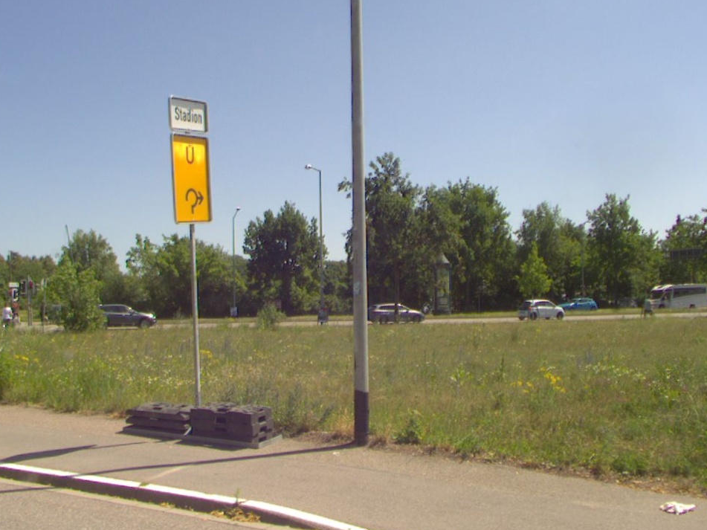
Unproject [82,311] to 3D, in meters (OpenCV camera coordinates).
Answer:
(-12.47, 2.01, 32.63)

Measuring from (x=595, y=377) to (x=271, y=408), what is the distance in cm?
651

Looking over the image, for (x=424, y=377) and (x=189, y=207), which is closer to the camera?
(x=189, y=207)

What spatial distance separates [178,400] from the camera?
9774 millimetres

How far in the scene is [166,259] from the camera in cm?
6663

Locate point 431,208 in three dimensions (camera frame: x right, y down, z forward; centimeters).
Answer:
(473, -333, 4583)

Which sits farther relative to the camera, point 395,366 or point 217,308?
point 217,308

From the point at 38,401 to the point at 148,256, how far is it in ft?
202

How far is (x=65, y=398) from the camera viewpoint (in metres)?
9.56

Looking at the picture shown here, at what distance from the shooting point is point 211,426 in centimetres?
748

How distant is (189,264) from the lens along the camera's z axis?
6783cm

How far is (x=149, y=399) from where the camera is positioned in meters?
9.16

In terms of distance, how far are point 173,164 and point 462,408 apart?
4601 mm

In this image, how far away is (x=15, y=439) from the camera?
764 cm

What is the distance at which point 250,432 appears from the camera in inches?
285

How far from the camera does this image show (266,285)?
7159cm

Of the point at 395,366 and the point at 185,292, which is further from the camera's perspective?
the point at 185,292

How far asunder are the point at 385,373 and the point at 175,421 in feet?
16.6

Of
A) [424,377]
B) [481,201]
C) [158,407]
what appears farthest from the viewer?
[481,201]

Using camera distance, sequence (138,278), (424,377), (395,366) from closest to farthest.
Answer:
(424,377) < (395,366) < (138,278)

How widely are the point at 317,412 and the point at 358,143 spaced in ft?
9.66

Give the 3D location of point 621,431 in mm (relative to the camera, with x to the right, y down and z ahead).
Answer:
(2728, 1642, 7630)

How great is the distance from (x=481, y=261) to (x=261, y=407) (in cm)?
7406
